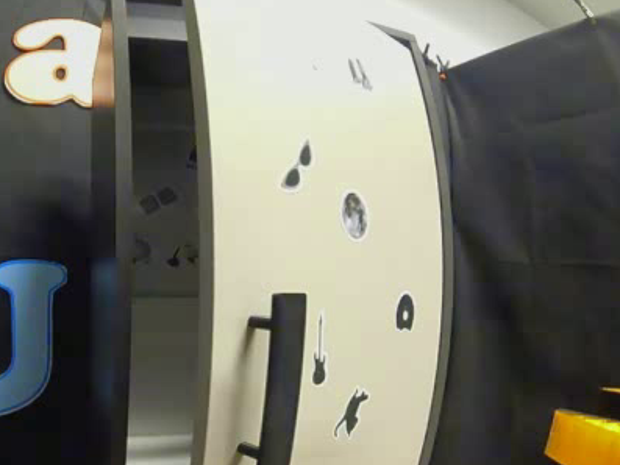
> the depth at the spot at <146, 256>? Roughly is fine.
29 inches, roughly.
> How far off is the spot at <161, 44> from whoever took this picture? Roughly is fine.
The camera is 21 inches from the spot at <161, 44>.
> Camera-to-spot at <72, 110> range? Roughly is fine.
About 33 inches from the camera.
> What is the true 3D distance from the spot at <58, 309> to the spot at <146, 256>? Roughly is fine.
I get 8 inches.
